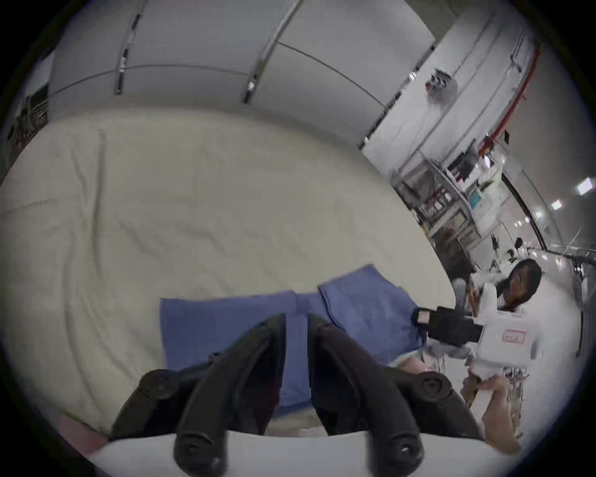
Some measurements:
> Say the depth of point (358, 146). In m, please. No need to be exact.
1.65 m
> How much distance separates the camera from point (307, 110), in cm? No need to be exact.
118 cm
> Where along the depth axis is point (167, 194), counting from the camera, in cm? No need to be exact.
24 cm
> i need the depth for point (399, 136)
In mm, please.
1750 mm
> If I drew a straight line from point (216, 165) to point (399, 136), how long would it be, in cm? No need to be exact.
233 cm
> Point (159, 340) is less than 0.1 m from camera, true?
no
